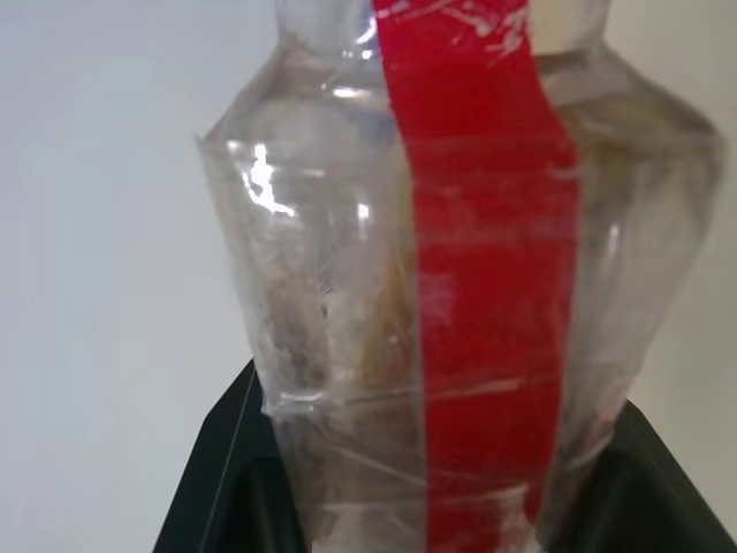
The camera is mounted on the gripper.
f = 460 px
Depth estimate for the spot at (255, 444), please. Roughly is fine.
Roughly 6 cm from the viewpoint.
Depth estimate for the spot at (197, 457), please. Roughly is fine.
Roughly 6 cm from the viewpoint.
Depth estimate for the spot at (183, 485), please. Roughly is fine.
Roughly 6 cm from the viewpoint.
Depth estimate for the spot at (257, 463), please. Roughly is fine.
Roughly 6 cm from the viewpoint.
